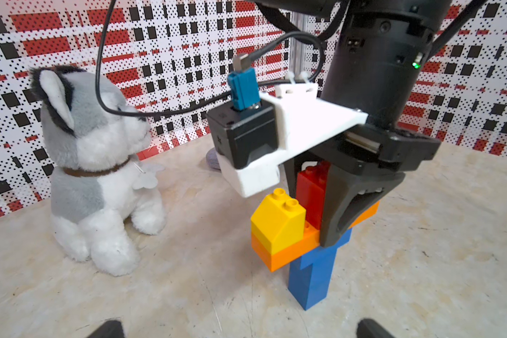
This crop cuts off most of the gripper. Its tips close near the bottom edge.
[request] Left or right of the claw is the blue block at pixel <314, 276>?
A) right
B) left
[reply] A
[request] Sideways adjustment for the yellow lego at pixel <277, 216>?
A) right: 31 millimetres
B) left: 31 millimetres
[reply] A
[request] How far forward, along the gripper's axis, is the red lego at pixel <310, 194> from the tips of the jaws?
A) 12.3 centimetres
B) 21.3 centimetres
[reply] A
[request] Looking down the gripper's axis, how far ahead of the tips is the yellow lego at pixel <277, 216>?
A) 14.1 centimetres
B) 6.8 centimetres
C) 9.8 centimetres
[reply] C
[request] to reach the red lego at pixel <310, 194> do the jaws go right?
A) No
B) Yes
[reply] B
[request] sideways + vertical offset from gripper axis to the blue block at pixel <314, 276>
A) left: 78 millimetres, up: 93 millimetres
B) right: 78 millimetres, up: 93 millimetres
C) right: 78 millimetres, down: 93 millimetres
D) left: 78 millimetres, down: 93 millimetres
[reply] C
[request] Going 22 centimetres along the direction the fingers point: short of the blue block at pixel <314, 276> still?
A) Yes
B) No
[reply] B
